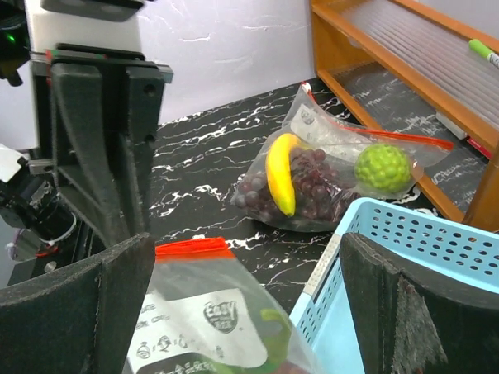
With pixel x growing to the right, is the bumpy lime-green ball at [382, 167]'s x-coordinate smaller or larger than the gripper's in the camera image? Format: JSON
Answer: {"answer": "larger"}
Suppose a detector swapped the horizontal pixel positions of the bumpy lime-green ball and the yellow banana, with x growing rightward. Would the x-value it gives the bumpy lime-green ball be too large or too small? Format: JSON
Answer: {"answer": "too small"}
